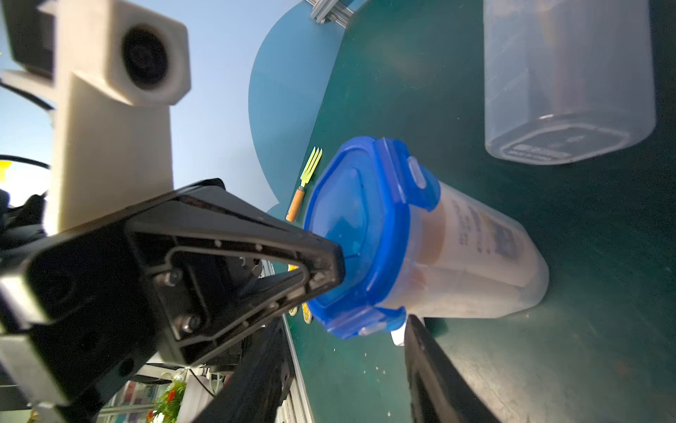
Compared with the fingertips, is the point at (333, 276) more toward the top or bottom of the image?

top

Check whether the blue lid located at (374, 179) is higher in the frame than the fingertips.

yes

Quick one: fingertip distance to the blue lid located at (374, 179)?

approx. 5.9 cm

